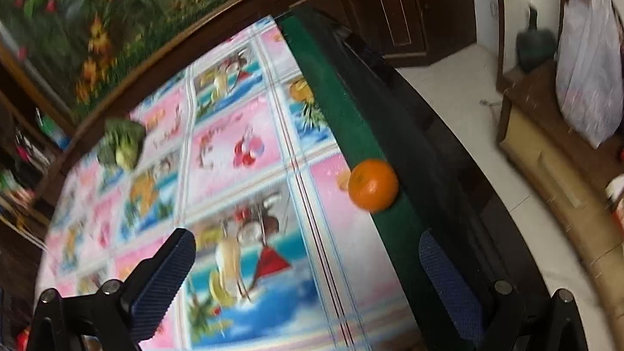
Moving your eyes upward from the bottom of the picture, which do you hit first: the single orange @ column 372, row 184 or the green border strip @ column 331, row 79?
the single orange
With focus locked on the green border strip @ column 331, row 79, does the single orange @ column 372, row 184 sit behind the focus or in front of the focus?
in front of the focus
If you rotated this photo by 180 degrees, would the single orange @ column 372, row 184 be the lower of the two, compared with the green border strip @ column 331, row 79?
no
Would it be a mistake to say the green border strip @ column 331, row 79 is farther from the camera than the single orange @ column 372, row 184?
no
